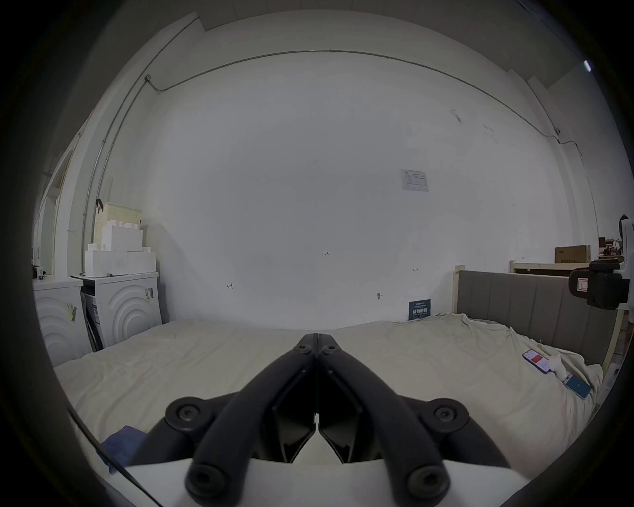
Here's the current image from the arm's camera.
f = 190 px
Pick the farther one: the spot at (392, 216) or the spot at (218, 364).

Probably the spot at (392, 216).

Please report the distance between the lens and the spot at (179, 274).

Approximately 117 centimeters.

The spot at (392, 216) is how far from the spot at (218, 364)?

About 126 centimeters, straight-line.

camera to the spot at (345, 160) distance pls

Estimated at 117 centimeters.

Give the depth of the spot at (203, 170) relative to the camera.

119 centimeters.

Estimate the real-world distance between the spot at (408, 128) and the spot at (203, 170).

It's about 166 centimeters.

the depth at the spot at (175, 273)?

Roughly 117 centimeters from the viewpoint.

How much is the distance from the spot at (179, 274) to the spot at (175, 273)?

It comes to 5 centimeters.

